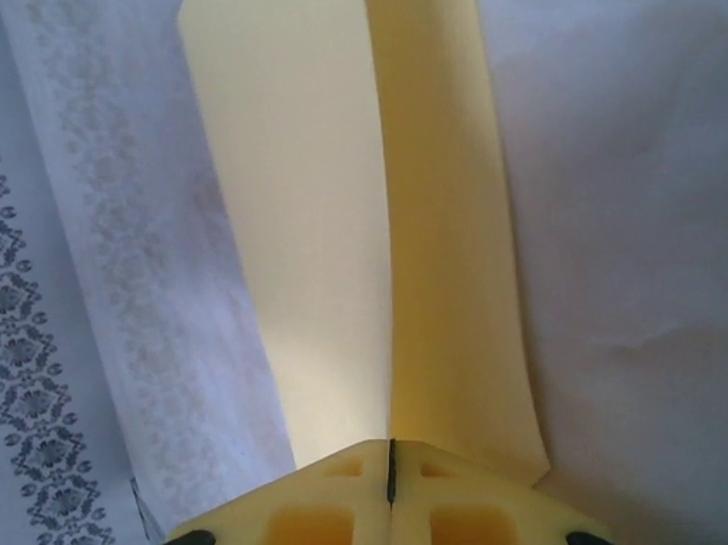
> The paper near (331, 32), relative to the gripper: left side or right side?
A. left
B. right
A. left
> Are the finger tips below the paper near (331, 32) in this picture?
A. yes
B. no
A. yes
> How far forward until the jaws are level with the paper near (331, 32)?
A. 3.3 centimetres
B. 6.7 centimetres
A. 3.3 centimetres
